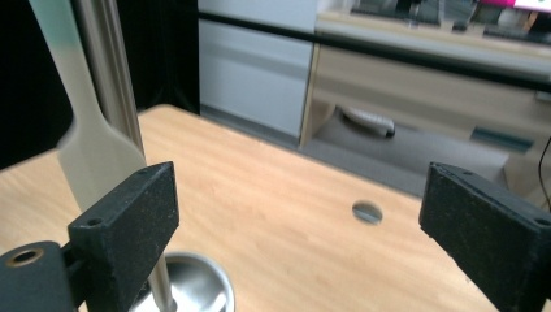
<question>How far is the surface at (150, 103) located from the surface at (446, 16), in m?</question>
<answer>1.82m</answer>
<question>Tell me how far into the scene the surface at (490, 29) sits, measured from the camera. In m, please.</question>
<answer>1.33m</answer>
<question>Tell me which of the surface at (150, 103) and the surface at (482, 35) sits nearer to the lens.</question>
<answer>the surface at (482, 35)</answer>
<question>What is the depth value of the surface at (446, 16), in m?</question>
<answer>1.61m</answer>
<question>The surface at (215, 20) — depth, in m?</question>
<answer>1.26m</answer>
